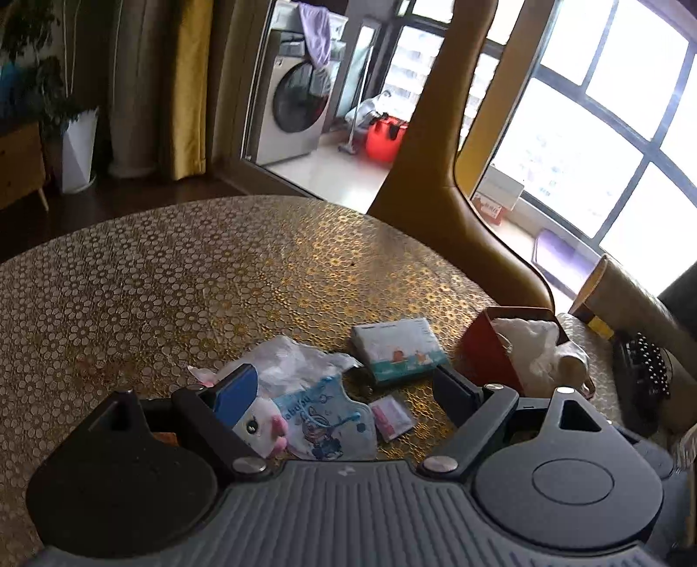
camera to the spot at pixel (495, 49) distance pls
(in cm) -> 173.7 cm
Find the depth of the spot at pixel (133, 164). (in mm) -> 1329 mm
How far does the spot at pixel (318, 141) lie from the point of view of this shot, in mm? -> 2102 mm
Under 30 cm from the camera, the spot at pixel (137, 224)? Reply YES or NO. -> NO
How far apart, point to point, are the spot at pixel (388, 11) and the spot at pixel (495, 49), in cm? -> 86.6 cm
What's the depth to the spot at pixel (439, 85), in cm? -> 68.1 cm
